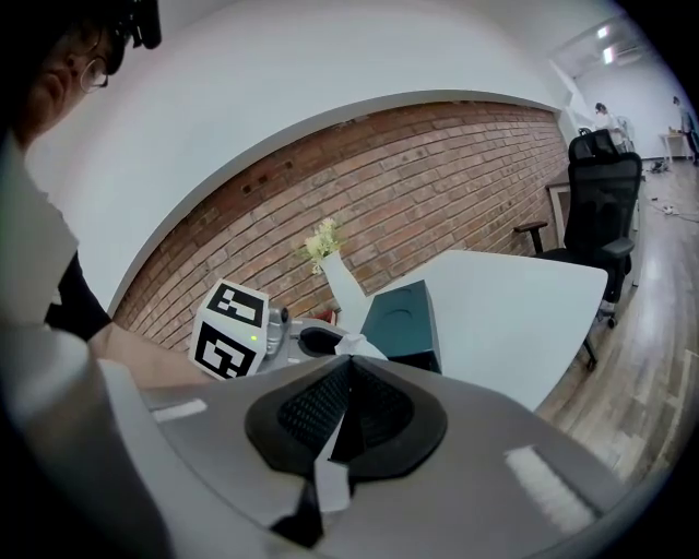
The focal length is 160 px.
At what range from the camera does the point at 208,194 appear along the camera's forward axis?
476 millimetres

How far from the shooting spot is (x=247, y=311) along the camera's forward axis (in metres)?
0.142

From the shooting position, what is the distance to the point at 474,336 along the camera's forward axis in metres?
0.264

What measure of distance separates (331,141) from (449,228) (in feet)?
2.075

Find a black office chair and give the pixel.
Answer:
[602, 197]

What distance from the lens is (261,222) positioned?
576mm

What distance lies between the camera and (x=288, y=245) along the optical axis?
0.607 metres

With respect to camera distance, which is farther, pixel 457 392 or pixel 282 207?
pixel 282 207

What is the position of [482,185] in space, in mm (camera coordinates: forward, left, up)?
(664, -667, 469)

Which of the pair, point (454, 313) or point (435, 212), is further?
point (435, 212)

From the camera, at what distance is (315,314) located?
671 mm

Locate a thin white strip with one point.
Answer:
(327, 480)

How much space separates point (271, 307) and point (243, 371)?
7.6cm

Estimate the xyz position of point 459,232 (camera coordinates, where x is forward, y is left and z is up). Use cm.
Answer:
(69.2, -50.0, 20.5)

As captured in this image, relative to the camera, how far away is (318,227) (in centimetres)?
60.9

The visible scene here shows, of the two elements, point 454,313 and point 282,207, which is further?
point 282,207

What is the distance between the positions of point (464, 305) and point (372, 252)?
15.52 inches

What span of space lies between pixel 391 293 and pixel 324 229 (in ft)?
0.840

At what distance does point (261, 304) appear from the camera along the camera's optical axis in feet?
0.550
